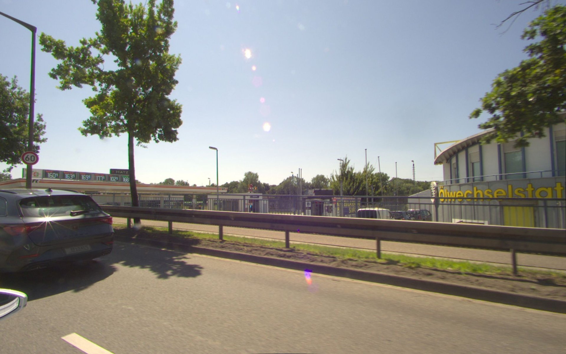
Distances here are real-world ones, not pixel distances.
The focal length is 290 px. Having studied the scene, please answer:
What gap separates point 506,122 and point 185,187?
47.6m

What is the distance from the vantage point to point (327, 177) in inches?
1222

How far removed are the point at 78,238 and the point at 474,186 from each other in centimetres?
1874

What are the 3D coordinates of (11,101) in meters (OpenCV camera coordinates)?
(-14.38, -4.11, 15.31)

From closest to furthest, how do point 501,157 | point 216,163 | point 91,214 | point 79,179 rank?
point 91,214 < point 501,157 < point 216,163 < point 79,179

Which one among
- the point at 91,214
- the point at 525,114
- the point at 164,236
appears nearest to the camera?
the point at 91,214

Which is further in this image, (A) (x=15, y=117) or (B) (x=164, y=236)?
(A) (x=15, y=117)

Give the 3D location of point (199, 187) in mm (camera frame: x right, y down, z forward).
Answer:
(-14660, 790, 50537)

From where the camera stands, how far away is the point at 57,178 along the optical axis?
33.9m

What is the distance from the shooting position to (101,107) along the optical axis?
930 cm

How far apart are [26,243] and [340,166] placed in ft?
89.9

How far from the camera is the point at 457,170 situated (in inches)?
783

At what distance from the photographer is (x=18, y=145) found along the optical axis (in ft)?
50.1

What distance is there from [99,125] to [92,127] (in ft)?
0.87

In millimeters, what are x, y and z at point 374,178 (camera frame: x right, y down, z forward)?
(10540, -417, 33519)

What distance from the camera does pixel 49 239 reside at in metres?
4.22

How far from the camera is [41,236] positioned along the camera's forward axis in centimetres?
414

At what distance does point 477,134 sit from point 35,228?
2008cm

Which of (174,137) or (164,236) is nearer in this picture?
(164,236)

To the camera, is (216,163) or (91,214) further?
(216,163)

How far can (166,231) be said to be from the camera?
9367 millimetres

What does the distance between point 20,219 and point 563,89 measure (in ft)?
31.4

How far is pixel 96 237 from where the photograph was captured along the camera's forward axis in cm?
470
